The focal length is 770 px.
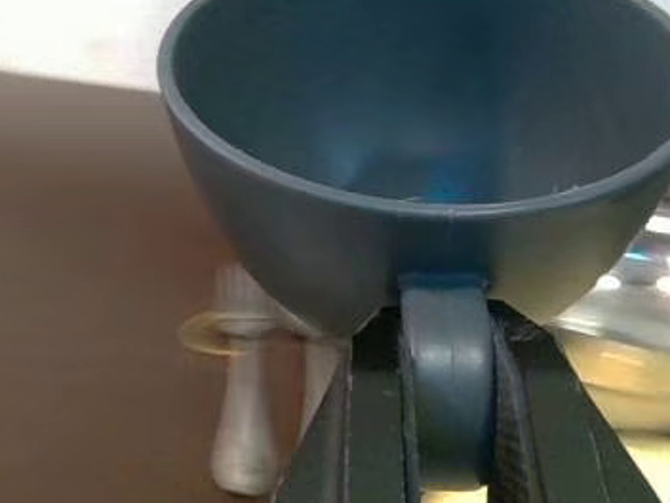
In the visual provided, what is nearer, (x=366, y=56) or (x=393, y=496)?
(x=393, y=496)

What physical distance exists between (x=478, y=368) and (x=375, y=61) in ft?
0.318

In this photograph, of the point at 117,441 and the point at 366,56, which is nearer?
the point at 366,56

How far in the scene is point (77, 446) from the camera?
1.042ft

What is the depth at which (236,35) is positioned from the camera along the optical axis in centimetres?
14.9

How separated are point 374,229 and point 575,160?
7.6 cm

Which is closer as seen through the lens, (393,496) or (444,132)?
(393,496)

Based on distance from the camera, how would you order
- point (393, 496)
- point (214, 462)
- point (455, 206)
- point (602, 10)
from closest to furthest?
point (393, 496)
point (455, 206)
point (602, 10)
point (214, 462)

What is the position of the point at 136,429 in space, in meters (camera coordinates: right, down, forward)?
(-0.083, 0.075, 0.328)

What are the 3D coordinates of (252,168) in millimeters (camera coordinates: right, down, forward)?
(-11, -11, 103)

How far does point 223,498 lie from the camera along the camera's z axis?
29.0 cm

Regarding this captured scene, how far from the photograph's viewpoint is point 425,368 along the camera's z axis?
0.091m

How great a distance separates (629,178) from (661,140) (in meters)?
0.030

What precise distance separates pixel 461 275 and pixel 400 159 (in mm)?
79

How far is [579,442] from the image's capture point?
0.076m

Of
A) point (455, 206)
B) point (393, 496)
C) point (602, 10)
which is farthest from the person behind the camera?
point (602, 10)

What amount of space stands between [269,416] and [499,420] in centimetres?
24.7

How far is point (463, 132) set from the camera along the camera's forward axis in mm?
176

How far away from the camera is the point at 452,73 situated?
171mm

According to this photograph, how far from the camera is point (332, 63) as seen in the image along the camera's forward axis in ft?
0.548

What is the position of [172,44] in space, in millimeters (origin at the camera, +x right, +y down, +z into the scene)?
(-27, -34, 127)

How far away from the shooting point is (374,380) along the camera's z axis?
0.279 feet
